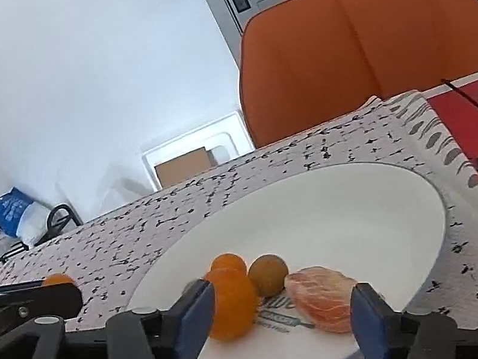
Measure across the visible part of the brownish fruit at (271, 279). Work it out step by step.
Physical span ~ 2.6 cm
Endpoints: (260, 256), (279, 294)
Span in the image = sqrt((279 - 260)**2 + (294 - 256)**2) = 42 px
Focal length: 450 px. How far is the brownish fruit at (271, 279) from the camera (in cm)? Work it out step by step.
Depth = focal length * physical span / span in the image = 450 * 2.6 / 42 = 27.9 cm
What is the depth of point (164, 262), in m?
0.32
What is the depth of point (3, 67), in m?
1.72
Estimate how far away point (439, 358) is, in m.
0.07
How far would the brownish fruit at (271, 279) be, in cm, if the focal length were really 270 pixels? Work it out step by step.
Depth = focal length * physical span / span in the image = 270 * 2.6 / 42 = 16.7 cm
